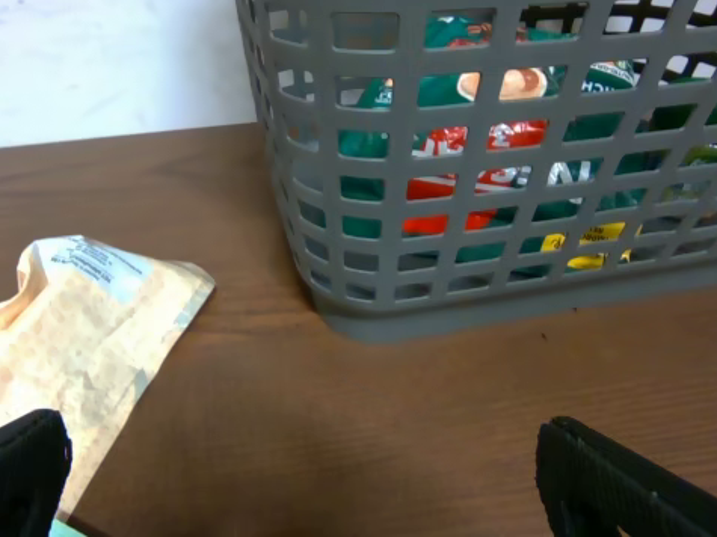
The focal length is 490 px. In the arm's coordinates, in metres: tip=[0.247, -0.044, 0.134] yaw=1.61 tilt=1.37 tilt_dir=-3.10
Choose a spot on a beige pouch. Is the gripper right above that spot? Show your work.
Beige pouch: pixel (62, 349)
Spot straight below the gripper: below the image
Gap right in the image ≈ -0.139 m
Gap up in the image ≈ 0.136 m
Image right, in the arm's axes = (cos(yaw), sin(yaw)) = (cos(1.61), sin(1.61)) = (-0.039, 0.999)
Image up, in the arm's axes = (-sin(yaw), cos(yaw)) = (-0.999, -0.039)
Move = gap right · image right + gap up · image up = -0.139 · (-0.039, 0.999) + 0.136 · (-0.999, -0.039) = (-0.130, -0.144) m
Target = tip + move = (0.247, -0.044) + (-0.130, -0.144) = (0.117, -0.188) m
Length of the move = √((-0.130)² + (-0.144)²) = 0.194 m
Lined up (within 0.02 m)? 0.194 ≥ 0.02, so no
